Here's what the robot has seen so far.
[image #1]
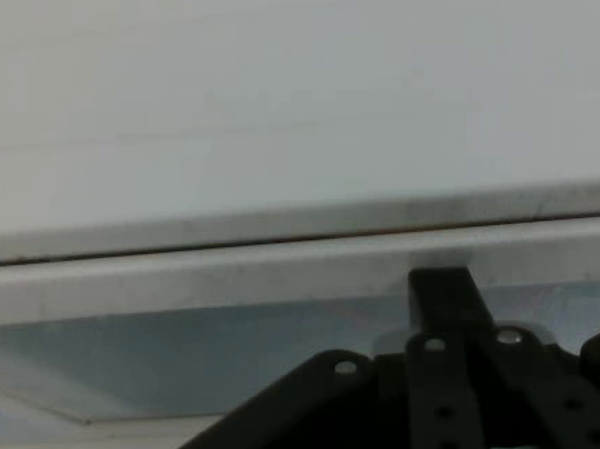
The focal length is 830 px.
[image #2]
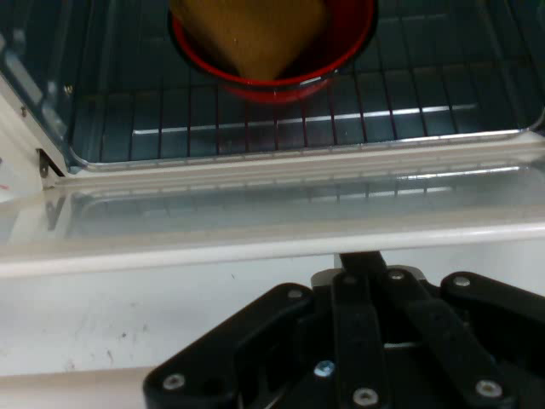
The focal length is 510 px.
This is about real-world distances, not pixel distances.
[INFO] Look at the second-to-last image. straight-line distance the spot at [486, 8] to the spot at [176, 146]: 8.2cm
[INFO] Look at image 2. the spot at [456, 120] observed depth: 43.6cm
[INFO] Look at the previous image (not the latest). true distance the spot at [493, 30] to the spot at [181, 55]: 7.8cm
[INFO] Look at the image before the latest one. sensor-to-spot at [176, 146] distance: 19.9cm
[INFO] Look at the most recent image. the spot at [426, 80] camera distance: 45.7cm
